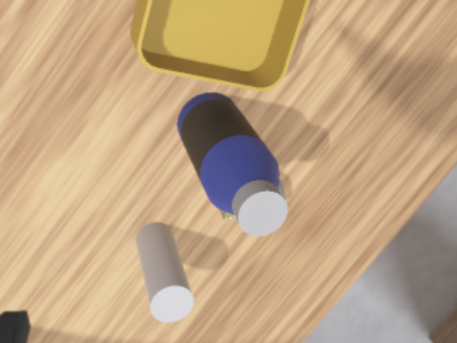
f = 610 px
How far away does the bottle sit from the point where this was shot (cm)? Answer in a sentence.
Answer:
The bottle has a depth from the camera of 37.3 cm.
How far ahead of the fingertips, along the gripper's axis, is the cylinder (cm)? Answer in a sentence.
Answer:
Only counting the approach direction, the cylinder is forward of the fingertip plane by 22.1 cm.
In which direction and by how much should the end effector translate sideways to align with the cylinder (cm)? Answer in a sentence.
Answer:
Seen from the wrist camera, the cylinder is offset from the fingertips by 3.2 cm left.
